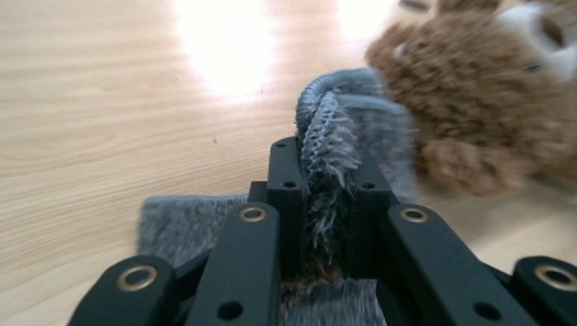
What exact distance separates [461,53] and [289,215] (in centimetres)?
18.9

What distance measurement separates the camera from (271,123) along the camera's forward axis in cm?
29.0

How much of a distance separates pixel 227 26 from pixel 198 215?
266 millimetres

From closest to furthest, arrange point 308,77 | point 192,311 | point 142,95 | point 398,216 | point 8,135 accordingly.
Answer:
1. point 192,311
2. point 398,216
3. point 8,135
4. point 142,95
5. point 308,77

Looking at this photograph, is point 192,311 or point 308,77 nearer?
point 192,311

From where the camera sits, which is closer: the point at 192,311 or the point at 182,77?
the point at 192,311

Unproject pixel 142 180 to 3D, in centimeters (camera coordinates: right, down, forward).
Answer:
(-10.4, 1.2, 23.4)

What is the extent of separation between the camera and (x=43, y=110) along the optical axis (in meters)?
0.268

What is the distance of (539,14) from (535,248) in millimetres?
163

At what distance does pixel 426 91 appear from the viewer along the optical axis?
0.221 meters

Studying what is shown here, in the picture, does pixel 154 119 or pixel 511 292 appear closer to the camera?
pixel 511 292

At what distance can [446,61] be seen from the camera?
8.45 inches

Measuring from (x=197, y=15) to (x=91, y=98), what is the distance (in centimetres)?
17.8

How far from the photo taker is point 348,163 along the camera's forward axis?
96 mm

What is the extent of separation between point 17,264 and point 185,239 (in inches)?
3.65

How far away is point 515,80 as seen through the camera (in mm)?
200

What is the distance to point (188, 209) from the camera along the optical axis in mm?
215

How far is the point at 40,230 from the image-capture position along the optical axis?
0.202m

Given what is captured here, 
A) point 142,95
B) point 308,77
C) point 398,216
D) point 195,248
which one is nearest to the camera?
point 398,216

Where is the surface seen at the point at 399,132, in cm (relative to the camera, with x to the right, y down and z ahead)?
(5.0, -1.4, 14.8)

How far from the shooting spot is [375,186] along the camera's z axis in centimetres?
8.6

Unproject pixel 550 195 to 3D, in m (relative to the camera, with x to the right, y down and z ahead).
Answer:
(0.224, 0.028, 0.273)

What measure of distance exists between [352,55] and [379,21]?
108 millimetres
